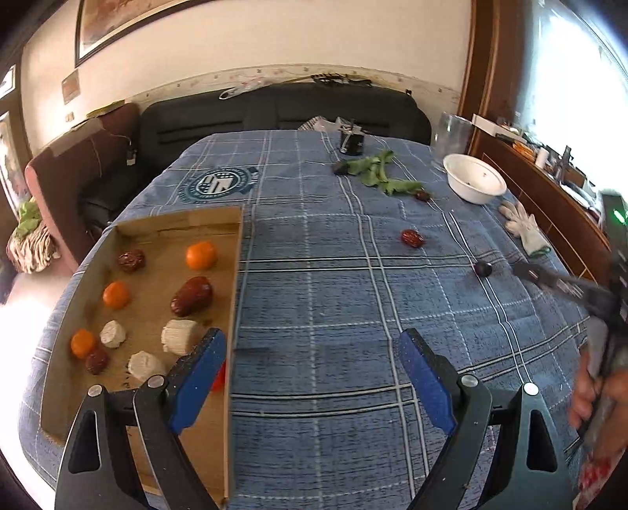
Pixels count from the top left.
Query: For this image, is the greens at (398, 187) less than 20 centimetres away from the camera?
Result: No
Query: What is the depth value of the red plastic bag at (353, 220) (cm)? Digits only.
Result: Red plastic bag not visible
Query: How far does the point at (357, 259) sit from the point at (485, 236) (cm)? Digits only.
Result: 22.9
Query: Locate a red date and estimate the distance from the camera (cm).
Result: (412, 238), 29.5 centimetres
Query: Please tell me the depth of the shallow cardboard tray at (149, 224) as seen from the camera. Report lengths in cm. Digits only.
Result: 27.4
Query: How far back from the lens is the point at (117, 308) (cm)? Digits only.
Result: 19.8
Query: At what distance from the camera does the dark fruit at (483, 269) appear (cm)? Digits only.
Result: 26.3
